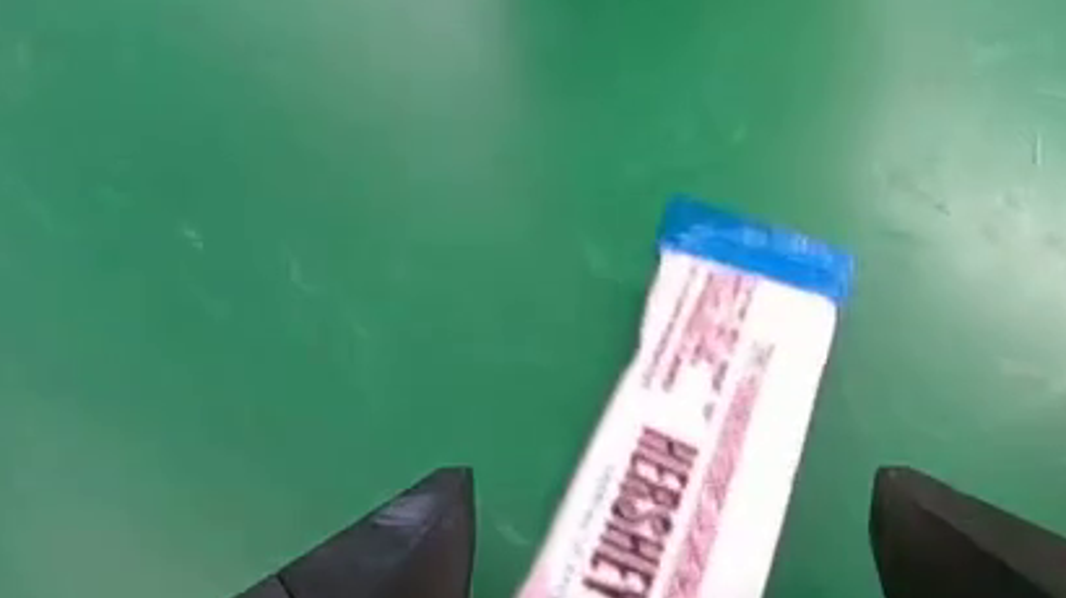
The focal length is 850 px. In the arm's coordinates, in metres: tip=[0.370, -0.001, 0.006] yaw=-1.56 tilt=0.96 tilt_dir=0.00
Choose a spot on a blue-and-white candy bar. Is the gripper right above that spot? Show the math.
Blue-and-white candy bar: at (659, 518)
Spot straight below the gripper: (688, 549)
Gap right in the image: about -0.004 m
Gap up in the image: about 0.004 m
Image right, in the arm's axes = (cos(yaw), sin(yaw)) = (cos(-1.56), sin(-1.56)) = (0.011, -1.000)
Image up, in the arm's axes = (-sin(yaw), cos(yaw)) = (1.000, 0.011)
Move = gap right * image right + gap up * image up = -0.004 * (0.011, -1.000) + 0.004 * (1.000, 0.011) = (0.004, 0.004) m
New position = tip + move = (0.370, -0.001) + (0.004, 0.004) = (0.374, 0.003) m
Length of the move = sqrt(0.004^2 + 0.004^2) = 0.006 m
Lined up (within 0.02 m)? 0.006 < 0.02, so yes
